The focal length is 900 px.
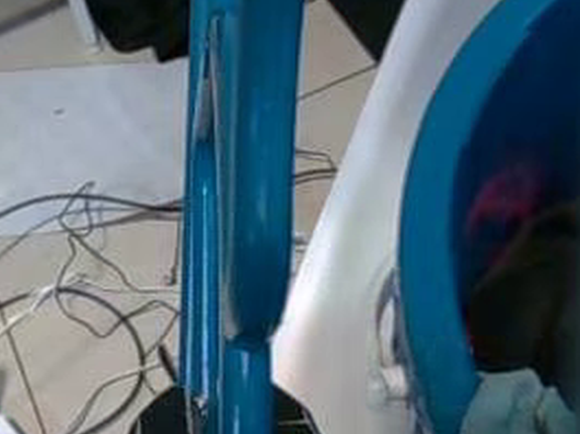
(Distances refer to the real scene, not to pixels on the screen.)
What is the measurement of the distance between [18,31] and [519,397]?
3.573 ft

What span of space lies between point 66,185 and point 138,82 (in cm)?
16.8

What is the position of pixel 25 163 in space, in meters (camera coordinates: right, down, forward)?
(-0.321, -0.064, 1.062)

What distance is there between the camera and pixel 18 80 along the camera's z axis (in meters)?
1.135

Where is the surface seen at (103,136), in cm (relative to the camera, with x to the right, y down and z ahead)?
(-22.6, -9.5, 107.4)

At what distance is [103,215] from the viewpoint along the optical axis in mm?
1016

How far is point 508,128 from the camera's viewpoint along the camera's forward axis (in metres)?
0.312

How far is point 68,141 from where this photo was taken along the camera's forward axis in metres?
1.074

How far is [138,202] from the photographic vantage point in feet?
3.349

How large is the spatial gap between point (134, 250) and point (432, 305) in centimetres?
78.1

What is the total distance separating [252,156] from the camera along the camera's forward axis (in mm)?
64

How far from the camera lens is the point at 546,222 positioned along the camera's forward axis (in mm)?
362

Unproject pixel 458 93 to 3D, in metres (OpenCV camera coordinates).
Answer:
(0.050, -0.037, 0.285)

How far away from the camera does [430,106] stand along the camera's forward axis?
283 mm

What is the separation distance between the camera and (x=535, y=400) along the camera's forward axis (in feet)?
0.706

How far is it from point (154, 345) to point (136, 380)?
0.142 feet
